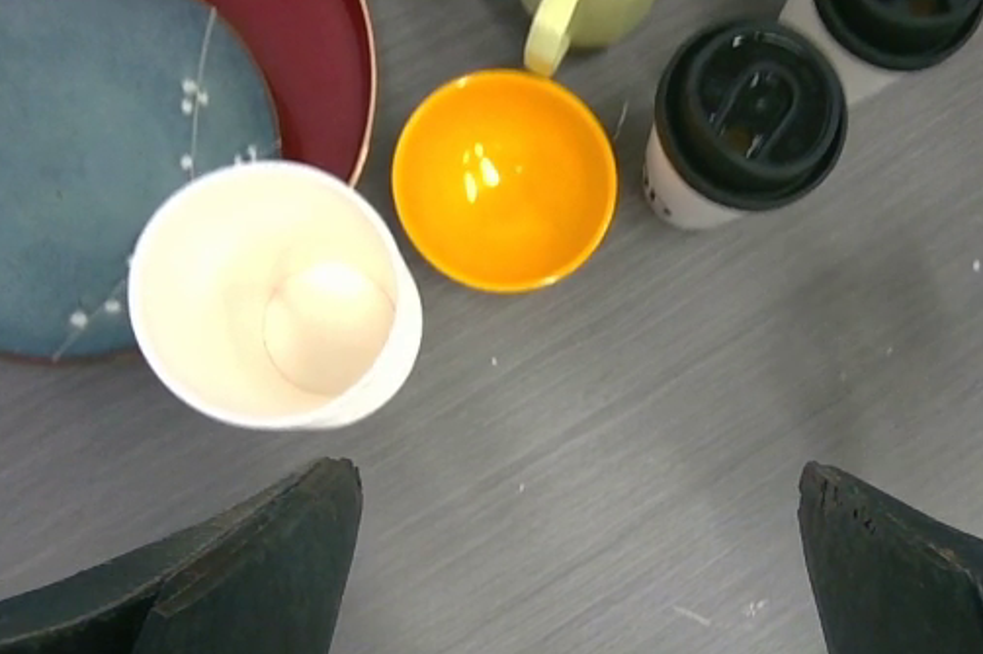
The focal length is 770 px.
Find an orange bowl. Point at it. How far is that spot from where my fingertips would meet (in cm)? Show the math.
Where the fingertips would meet: pixel (576, 475), depth ≈ 14.9 cm
Orange bowl: pixel (503, 163), depth ≈ 41.6 cm
Ahead = object depth − fingertip depth = 41.6 − 14.9 = 26.7 cm
Right of the fingertips ≈ -4.6 cm
Down from the fingertips ≈ -13.6 cm
Distance = √(ahead² + right² + down²) = √(26.7² + (-4.6)² + (-13.6)²) = 30.3 cm
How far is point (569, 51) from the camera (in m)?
0.449
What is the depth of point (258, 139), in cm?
39.9
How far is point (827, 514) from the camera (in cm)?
13.2
